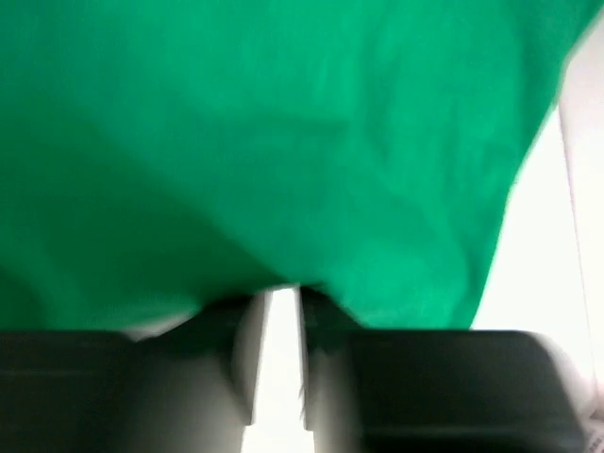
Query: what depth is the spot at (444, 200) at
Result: 21.4cm
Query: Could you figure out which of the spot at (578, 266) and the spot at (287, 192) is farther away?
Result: the spot at (578, 266)
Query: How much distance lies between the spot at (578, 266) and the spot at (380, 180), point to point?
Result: 27.2cm
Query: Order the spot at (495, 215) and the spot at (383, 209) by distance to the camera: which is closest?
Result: the spot at (383, 209)
